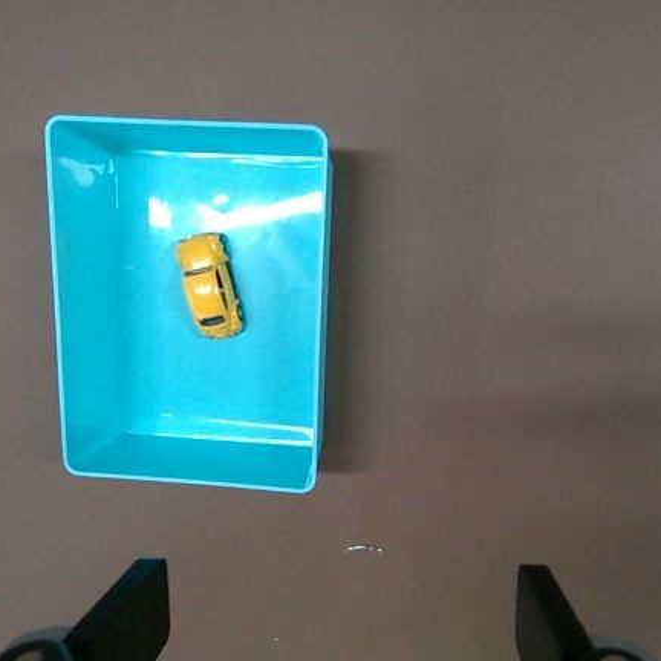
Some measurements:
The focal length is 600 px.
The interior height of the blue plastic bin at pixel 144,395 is 9.7cm.
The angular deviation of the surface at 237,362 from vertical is 89 deg.
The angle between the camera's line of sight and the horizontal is 78 deg.
